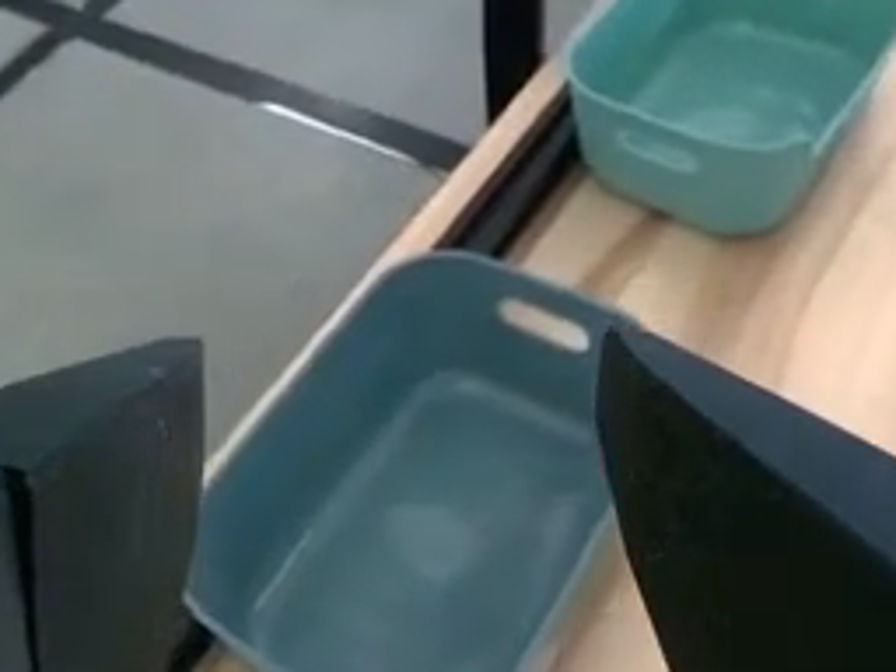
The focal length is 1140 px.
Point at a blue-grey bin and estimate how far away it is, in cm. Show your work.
Location: (407, 512)
Edges: (256, 415), (582, 578)
Apparent span = √((582 − 256)² + (578 − 415)²) = 364 px
True span ≈ 11.8 cm
Distance from the camera = focal length × true span / apparent span = 1140 × 11.8 / 364 = 37.0 cm
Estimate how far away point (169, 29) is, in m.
2.147
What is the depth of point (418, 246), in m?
0.471
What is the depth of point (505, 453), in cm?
40.3
